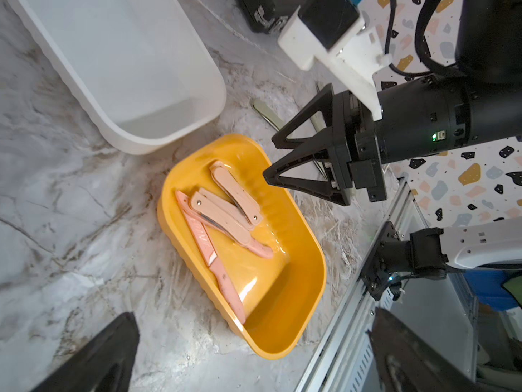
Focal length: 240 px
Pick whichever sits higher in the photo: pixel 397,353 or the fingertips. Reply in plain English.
In the photo, the fingertips appear higher than pixel 397,353.
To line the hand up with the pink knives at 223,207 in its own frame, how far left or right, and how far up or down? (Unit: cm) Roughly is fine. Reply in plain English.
Aligning the claw with the pink knives at 223,207 in the gripper's frame takes 4 cm left and 9 cm down.
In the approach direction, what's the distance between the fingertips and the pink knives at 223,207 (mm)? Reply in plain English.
For the fingertips to be even with the pink knives at 223,207, the arm must advance 225 mm.
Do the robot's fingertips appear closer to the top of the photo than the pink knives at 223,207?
No.
